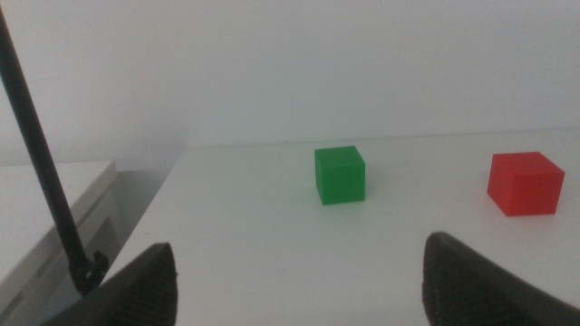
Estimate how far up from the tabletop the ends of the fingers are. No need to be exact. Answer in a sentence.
The drop is 18 cm.

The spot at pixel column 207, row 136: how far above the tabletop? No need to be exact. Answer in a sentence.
It's 2 cm up.

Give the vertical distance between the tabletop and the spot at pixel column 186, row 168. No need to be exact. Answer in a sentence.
Its height is 0 cm.

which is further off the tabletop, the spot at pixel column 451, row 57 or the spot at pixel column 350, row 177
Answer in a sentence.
The spot at pixel column 451, row 57 is higher.

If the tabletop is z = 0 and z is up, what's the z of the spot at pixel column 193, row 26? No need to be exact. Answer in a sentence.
It's 19 cm up.

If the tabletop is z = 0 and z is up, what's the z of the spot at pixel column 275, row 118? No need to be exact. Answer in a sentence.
Its height is 4 cm.

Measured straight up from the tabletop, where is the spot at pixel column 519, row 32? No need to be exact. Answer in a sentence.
Its height is 14 cm.

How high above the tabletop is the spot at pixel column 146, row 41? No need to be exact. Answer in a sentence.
It's 17 cm up.

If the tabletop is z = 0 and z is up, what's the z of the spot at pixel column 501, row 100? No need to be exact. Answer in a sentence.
It's 5 cm up.

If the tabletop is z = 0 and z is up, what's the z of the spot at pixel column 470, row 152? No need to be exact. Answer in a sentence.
It's 0 cm up.

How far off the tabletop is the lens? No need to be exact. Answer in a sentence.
The camera is at 26 cm.

